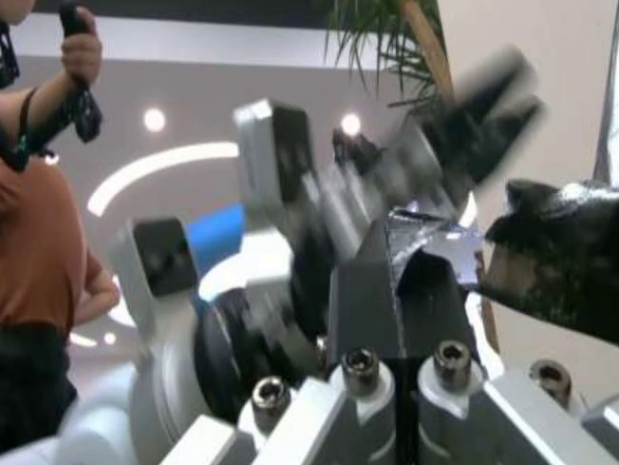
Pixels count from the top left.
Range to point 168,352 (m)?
0.258 m.
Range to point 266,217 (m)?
0.234 m.
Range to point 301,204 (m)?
0.226 m.
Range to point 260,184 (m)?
0.234 m.
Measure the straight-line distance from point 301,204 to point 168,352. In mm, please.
98 mm.
